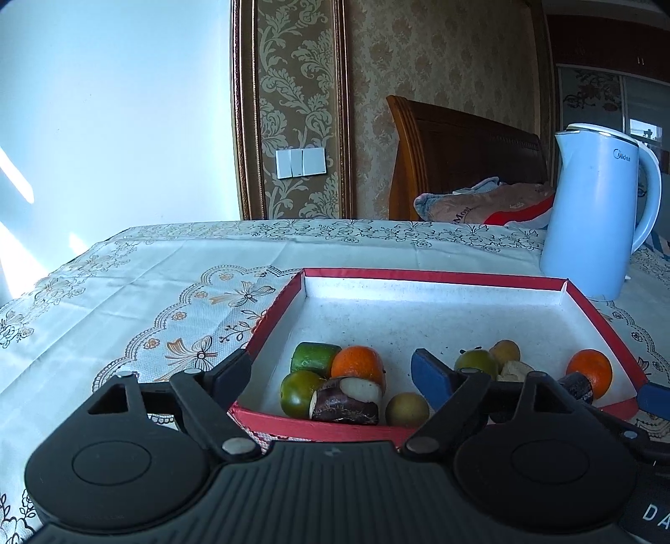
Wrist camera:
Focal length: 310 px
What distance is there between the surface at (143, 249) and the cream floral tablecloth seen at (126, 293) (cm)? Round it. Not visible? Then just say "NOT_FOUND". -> Around 19 cm
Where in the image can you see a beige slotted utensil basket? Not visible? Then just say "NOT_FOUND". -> NOT_FOUND
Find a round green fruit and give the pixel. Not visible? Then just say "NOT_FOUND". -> (300, 393)
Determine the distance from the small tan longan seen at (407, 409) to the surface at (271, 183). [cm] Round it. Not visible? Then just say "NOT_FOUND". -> Around 86 cm
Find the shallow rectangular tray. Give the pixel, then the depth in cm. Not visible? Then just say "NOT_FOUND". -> (268, 318), 26 cm
